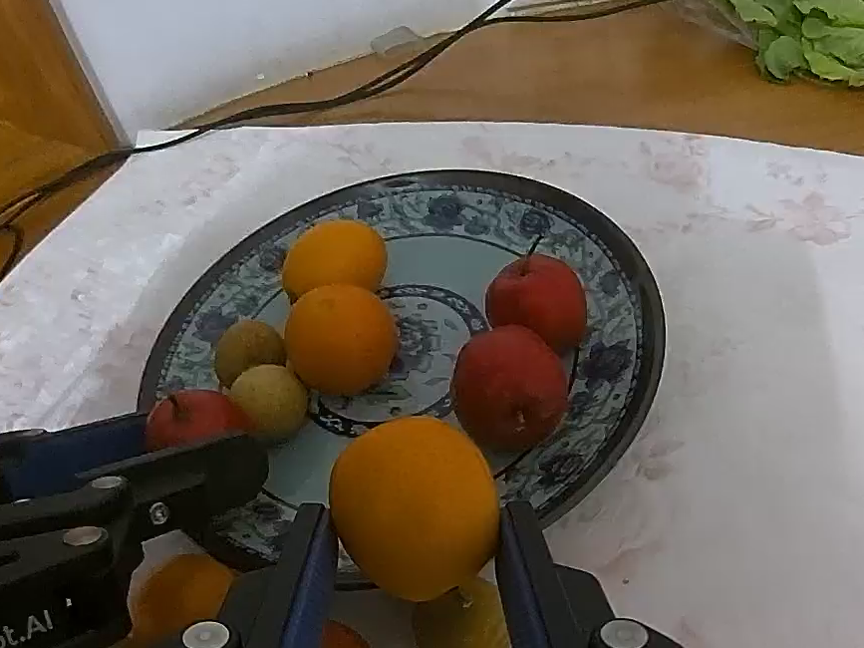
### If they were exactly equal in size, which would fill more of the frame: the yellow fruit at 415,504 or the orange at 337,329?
The yellow fruit

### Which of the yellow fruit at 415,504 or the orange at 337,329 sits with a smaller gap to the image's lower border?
The yellow fruit

